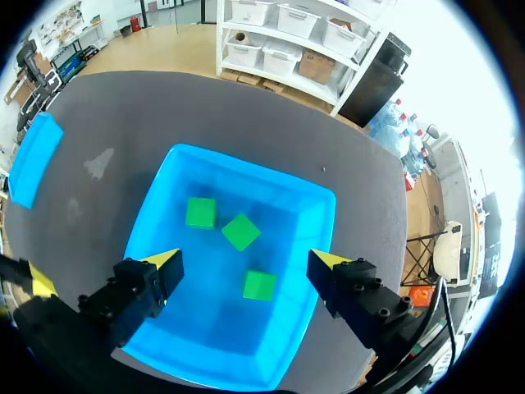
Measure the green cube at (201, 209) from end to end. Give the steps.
Real size: about 3.2 cm
Edges: (200, 228), (202, 198)
Size in the image = sqrt((202 - 200)^2 + (228 - 198)^2) = 30 px
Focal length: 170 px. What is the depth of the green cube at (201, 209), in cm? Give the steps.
Depth = focal length * real size / size in the image = 170 * 3.2 / 30 = 18.1 cm
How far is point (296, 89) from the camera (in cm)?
132.3
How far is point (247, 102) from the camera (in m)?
0.277
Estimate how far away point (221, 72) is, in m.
1.256
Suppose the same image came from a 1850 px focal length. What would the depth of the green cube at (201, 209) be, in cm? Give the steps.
Depth = focal length * real size / size in the image = 1850 * 3.2 / 30 = 197.3 cm
